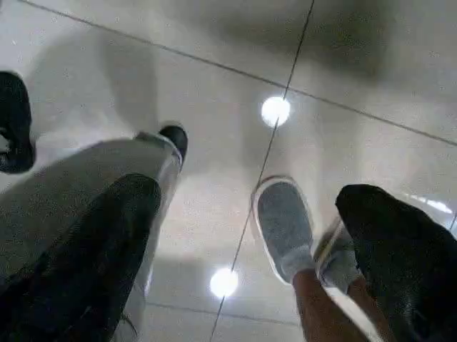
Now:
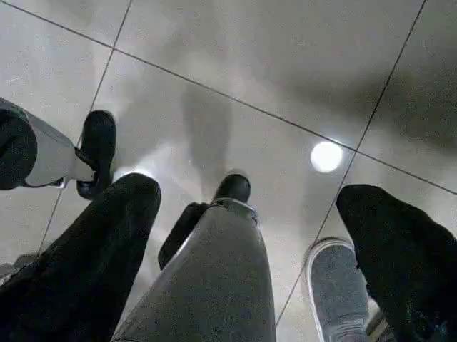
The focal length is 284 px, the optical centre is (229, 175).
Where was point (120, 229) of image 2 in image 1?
on the gripper
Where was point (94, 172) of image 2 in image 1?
[9, 141]
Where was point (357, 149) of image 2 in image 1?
[287, 87]
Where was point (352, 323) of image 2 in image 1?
[298, 251]
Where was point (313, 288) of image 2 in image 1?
[261, 225]
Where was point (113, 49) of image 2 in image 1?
out of view
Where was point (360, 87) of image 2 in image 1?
[284, 20]
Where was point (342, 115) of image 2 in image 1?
[269, 51]
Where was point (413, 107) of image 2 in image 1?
[336, 38]
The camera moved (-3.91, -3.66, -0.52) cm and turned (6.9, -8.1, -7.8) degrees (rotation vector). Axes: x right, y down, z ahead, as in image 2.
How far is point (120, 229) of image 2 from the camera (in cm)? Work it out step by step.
In image 1: it moves with the camera, so can't triangulate
Depth ~ 7.9 cm
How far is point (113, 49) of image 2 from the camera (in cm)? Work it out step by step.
In image 1: out of view, so can't triangulate
Depth ~ 53.5 cm
